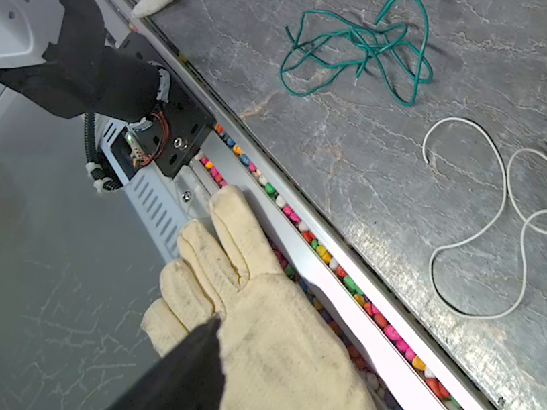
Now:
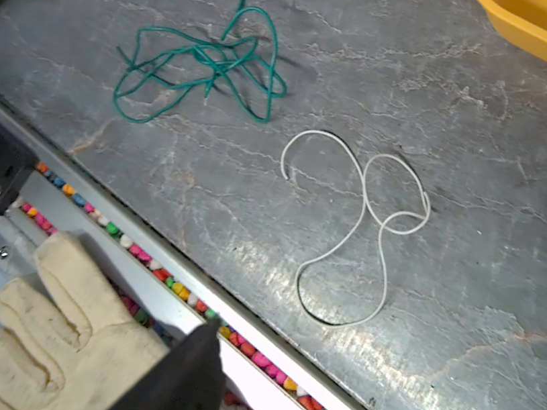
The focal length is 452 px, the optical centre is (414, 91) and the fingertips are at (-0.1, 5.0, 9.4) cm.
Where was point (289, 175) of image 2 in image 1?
[429, 159]
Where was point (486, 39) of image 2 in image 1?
out of view
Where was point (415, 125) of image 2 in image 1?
out of view
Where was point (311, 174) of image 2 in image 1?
[451, 161]
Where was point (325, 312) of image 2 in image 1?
[458, 299]
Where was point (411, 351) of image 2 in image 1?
out of view
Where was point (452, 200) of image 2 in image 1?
out of view
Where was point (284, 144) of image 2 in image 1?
[427, 129]
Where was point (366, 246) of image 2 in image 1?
[504, 241]
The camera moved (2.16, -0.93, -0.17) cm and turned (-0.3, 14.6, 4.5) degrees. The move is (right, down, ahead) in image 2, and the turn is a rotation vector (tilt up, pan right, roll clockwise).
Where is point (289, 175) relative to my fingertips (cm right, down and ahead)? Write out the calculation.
Match in image 1: (429, 159)
Lens distortion: small
With the camera's turn undone = (429, 159) rotated by (0.3, -14.6, -4.5) degrees = (318, 161)
Parallax in x = 318 - 289 = 29 px
Pixels from centre = 318 - 414 = -96 px
Depth = (focal length * move right - pixels from centre * move ahead) / parallax = (452 * 2.16 - (-96) * (-0.17)) / 29 = (976.32 - 16.32) / 29 = 960 / 29 = 33.1 cm
Right of the camera: about -9.2 cm
Down from the camera: about 5.8 cm
From the fingertips = (right, down, depth) - fingertips = (-9.2, 5.8, 33.1) - (-0.1, 5.0, 9.4) = (-9.1, 0.8, 23.7) cm
Is that point where the fingertips would close? no
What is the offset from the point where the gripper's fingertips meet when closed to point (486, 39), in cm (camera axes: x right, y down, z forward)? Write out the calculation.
Match in image 1: out of view, so can't triangulate
Estimated depth: about 33.0 cm
Right of the camera: about 5.3 cm
Down from the camera: about -3.5 cm
From the fingertips = (right, down, depth) - fingertips = (5.3, -3.5, 33.0) - (-0.1, 5.0, 9.4) = (5.4, -8.5, 23.6) cm
Is that point where the fingertips would close? no
